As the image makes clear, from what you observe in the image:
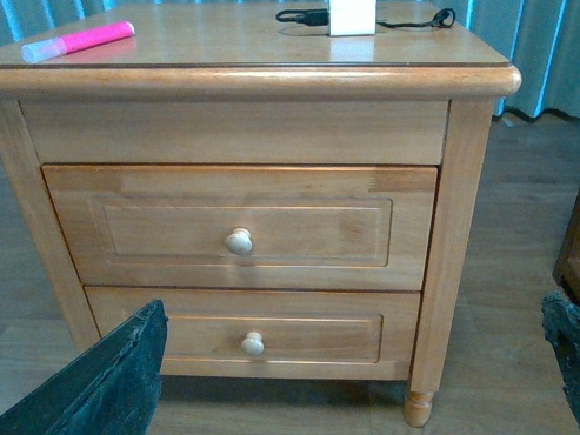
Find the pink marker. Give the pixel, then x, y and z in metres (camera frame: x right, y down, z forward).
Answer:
[78,40], at (-0.195, -0.164, 0.435)

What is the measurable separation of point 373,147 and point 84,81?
0.811 feet

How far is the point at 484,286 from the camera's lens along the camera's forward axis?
2.907 feet

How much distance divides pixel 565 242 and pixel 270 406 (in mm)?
625

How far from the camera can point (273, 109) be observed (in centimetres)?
39.7

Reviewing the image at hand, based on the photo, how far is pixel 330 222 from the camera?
0.46 metres

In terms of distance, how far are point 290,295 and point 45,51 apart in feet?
1.08

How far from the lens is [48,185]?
46.0 centimetres

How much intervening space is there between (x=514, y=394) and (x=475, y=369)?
64mm

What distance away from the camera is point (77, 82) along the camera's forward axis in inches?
15.15

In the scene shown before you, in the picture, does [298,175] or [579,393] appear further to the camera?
[298,175]

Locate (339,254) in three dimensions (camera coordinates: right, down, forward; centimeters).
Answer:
(5.1, 3.8, 47.8)

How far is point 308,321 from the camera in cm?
53.6

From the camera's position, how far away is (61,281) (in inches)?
20.80

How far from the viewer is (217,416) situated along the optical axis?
26.56 inches

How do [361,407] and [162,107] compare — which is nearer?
[162,107]

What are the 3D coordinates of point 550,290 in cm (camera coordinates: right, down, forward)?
(49.5, 14.0, 86.8)

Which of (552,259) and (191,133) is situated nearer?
(191,133)

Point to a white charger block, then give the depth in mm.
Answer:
(353, 12), 453 mm
